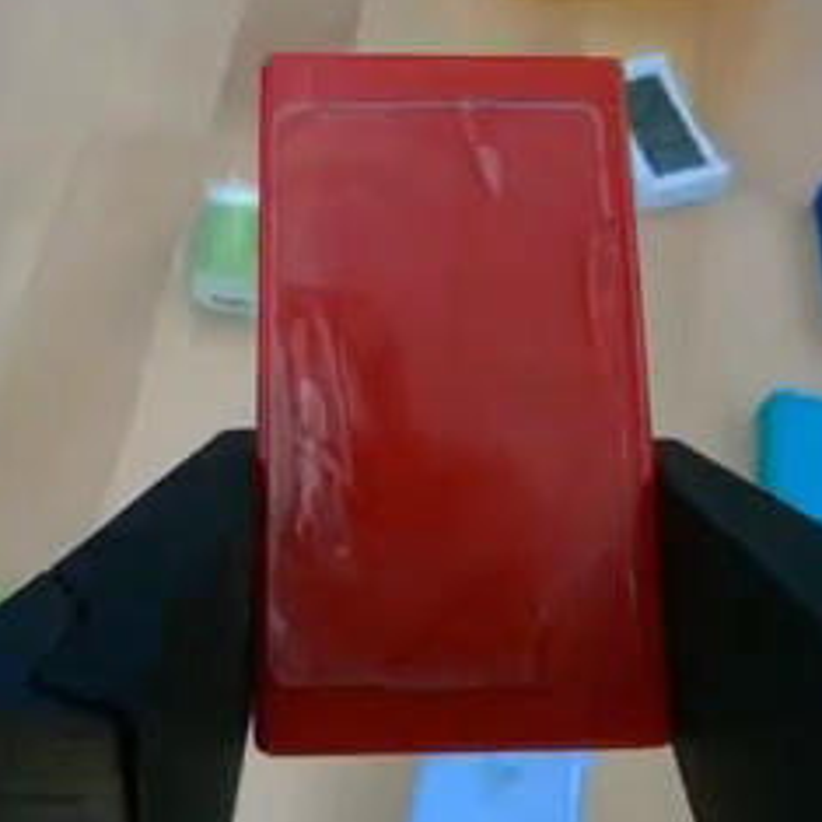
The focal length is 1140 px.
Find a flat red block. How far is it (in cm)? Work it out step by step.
Pixel: (463, 390)
Opposite edges: (463, 57), (463, 750)
Size in pixels = 750 - 57 = 693 px
Physical size ≈ 5.9 cm
Depth = focal length * physical size / size in pixels = 1140 * 5.9 / 693 = 9.7 cm
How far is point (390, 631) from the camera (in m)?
0.090
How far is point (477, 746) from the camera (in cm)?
8.9
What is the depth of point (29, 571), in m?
0.350
